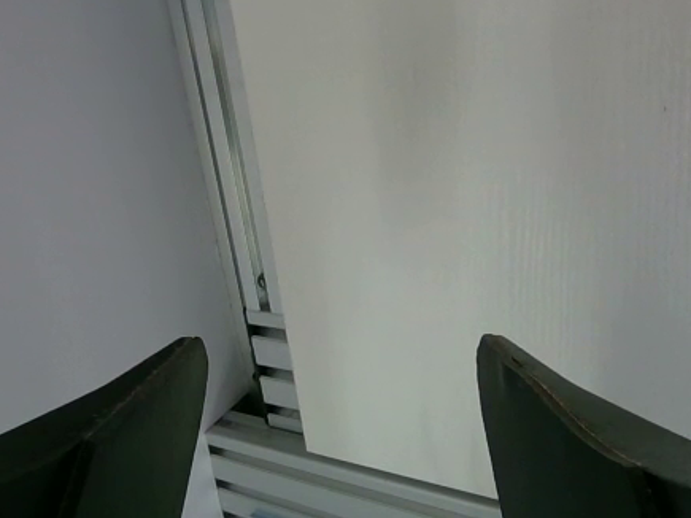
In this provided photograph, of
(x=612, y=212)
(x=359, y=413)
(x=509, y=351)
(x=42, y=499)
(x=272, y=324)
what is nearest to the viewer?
(x=42, y=499)

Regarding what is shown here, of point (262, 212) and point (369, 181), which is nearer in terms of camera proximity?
point (369, 181)

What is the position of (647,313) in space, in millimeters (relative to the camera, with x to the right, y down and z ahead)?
(123, 22, 253)

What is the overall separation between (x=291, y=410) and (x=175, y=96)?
210mm

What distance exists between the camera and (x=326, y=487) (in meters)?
0.386

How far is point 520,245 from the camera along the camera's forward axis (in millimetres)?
267

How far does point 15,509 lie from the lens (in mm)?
64

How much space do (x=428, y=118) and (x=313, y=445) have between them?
21.3 centimetres

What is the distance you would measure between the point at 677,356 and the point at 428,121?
0.141 metres

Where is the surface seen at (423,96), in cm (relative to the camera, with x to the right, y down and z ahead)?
(3.3, -6.8, 26.2)

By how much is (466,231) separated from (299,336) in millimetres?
120

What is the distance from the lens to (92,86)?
1.047ft

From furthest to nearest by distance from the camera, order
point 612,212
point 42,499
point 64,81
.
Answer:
point 64,81 → point 612,212 → point 42,499

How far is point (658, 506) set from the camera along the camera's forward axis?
0.063m

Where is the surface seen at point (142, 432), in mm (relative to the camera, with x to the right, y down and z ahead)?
(-34, 29, 103)

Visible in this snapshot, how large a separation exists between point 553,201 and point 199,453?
29.3cm

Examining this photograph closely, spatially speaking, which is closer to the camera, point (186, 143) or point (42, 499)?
point (42, 499)

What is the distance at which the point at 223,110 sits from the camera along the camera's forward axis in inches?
13.15

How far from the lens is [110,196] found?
0.335 meters

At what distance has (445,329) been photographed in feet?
0.986

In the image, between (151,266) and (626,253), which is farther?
(151,266)

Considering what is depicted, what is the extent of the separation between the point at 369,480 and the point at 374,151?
0.196 metres

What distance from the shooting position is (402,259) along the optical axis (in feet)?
0.974
